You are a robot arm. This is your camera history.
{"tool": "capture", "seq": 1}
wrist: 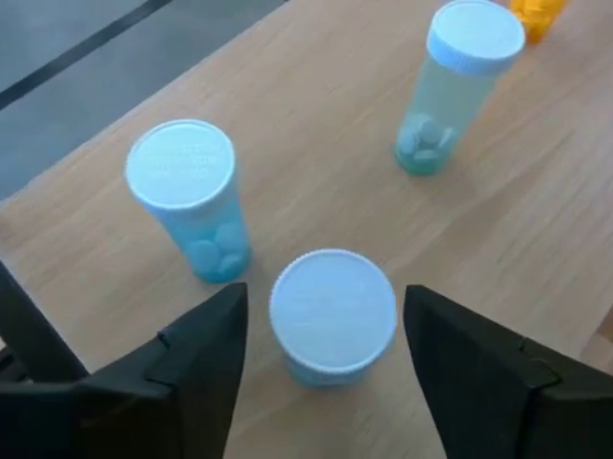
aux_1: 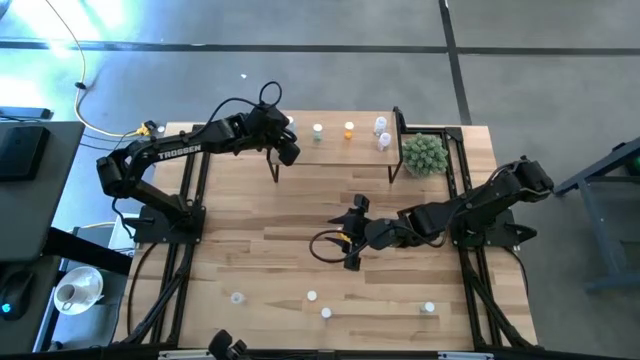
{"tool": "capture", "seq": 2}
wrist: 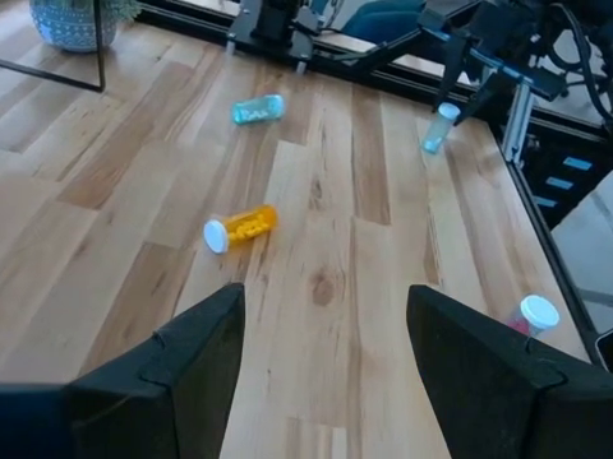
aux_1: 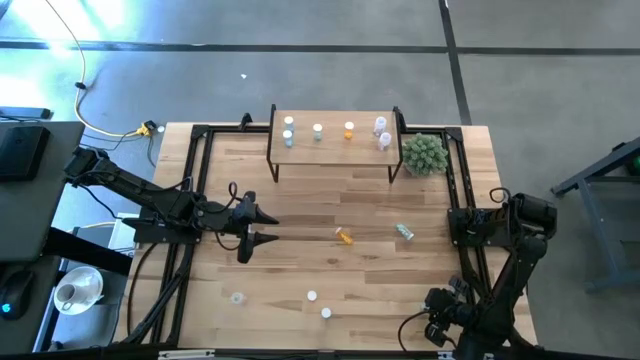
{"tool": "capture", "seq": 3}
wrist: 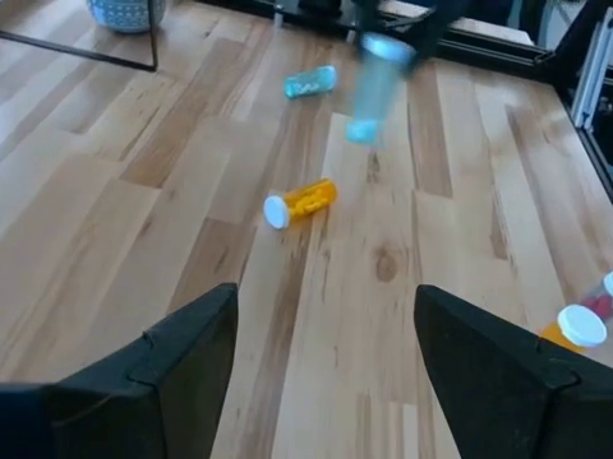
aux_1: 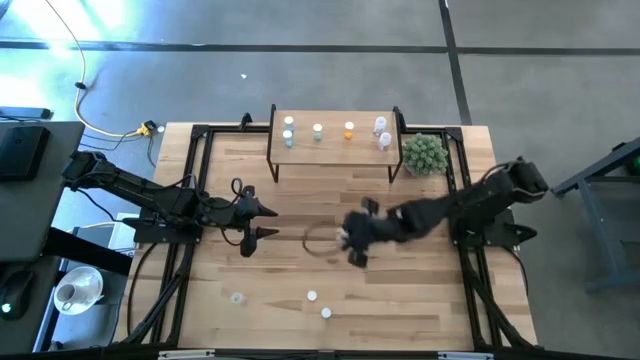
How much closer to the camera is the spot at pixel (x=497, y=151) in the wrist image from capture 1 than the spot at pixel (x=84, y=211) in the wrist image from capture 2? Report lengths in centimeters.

16.7 centimeters

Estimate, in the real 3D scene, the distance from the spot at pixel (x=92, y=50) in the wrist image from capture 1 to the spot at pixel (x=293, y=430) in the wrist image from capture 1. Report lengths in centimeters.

169.5 centimeters

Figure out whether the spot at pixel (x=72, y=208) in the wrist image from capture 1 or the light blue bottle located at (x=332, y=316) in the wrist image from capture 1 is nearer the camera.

the light blue bottle located at (x=332, y=316) in the wrist image from capture 1

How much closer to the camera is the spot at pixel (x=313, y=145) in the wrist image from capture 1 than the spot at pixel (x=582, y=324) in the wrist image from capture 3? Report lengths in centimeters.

8.5 centimeters

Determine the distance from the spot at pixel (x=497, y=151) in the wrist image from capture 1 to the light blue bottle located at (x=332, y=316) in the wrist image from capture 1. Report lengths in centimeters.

12.7 centimeters

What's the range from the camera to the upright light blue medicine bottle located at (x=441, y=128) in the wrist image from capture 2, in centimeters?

53.6 centimeters

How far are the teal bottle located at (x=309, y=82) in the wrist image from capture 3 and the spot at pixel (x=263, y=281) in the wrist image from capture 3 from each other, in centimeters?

27.1 centimeters

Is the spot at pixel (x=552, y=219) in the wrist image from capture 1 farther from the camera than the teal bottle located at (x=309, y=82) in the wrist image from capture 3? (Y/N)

N

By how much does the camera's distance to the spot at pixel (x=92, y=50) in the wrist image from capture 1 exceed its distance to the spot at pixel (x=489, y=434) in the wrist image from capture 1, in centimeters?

139.4 centimeters

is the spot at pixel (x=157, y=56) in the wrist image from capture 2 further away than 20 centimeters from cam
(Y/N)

Y

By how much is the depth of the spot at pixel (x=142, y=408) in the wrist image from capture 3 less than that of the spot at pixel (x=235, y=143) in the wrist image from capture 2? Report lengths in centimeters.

41.0 centimeters

